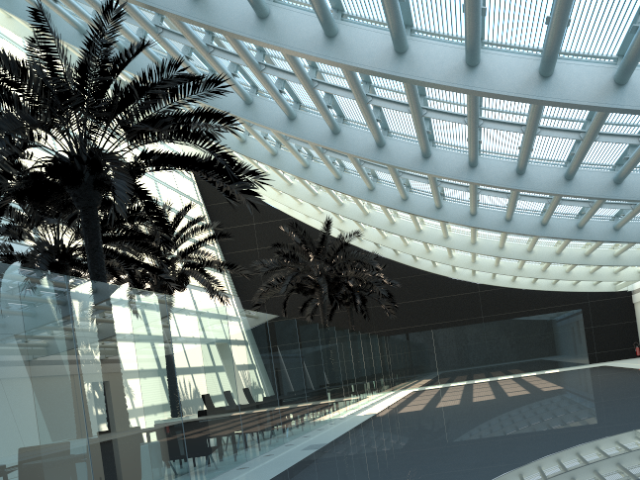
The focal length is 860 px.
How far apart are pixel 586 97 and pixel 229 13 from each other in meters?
4.83

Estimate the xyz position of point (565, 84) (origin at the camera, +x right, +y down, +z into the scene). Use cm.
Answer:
(316, -198, 1125)

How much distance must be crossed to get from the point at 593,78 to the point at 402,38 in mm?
2500

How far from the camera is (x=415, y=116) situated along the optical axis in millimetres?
14618

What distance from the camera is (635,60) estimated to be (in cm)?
1022

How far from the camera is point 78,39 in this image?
1923 centimetres

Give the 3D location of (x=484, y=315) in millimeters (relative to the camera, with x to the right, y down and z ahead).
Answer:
(7960, 3619, 41335)

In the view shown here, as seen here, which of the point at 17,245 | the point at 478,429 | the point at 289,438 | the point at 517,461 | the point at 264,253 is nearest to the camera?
the point at 517,461

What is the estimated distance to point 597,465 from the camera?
8553mm

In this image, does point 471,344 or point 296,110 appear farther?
point 471,344

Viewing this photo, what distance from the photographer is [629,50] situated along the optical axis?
1008 centimetres

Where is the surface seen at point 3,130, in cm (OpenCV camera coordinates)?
(-376, -127, 1098)

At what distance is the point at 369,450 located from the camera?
13.6 metres

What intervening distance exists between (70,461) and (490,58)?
714 cm

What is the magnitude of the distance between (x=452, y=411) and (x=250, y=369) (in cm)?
702

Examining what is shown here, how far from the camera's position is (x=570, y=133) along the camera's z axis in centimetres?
1428

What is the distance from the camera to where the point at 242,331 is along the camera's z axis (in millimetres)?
15409

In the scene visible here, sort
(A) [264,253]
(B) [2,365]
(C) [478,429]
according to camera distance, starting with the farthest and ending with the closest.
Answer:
(A) [264,253]
(C) [478,429]
(B) [2,365]

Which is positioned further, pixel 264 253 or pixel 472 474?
pixel 264 253

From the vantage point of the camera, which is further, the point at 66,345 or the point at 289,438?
the point at 289,438

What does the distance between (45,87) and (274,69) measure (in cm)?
415

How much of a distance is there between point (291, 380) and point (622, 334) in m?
26.2

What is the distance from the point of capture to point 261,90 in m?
18.5
